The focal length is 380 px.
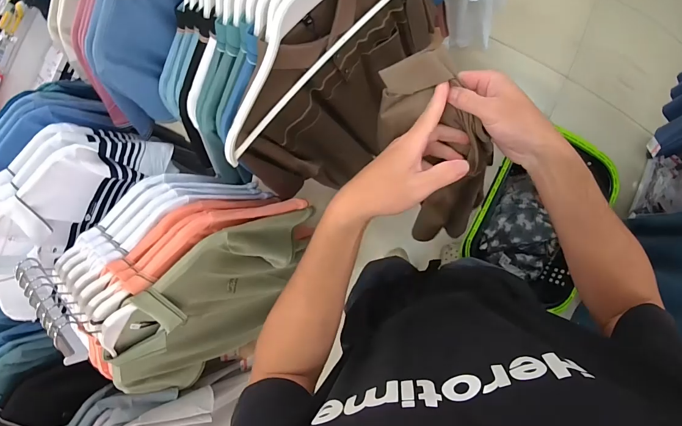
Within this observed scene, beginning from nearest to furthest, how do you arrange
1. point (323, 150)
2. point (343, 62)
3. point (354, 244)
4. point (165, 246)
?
point (354, 244)
point (165, 246)
point (343, 62)
point (323, 150)

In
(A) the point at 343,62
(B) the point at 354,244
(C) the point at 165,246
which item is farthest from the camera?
(A) the point at 343,62

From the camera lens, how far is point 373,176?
1.184 ft

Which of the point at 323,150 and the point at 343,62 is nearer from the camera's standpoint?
the point at 343,62

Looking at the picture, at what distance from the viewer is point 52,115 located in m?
0.563

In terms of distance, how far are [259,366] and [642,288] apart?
439mm

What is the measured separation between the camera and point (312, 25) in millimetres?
496

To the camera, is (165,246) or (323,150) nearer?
(165,246)

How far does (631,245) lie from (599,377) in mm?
164

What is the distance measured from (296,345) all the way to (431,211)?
0.280 meters

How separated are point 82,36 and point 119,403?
761 mm

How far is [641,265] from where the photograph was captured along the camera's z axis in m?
0.304

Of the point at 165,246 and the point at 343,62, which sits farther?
the point at 343,62

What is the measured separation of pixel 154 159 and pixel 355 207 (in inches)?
19.01

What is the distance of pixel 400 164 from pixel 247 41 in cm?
27.8

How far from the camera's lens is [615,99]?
1264mm

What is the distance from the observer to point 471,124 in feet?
1.229

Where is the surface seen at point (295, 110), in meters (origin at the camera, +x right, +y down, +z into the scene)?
(-0.075, -0.167, 0.592)

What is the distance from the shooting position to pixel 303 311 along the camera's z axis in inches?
15.05

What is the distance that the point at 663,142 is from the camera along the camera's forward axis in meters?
0.860

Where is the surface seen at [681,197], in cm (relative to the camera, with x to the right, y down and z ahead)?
(136.3, -5.8, 102.4)

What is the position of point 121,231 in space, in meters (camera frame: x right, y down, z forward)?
(-0.370, 0.031, 0.553)

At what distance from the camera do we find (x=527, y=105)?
0.328 m
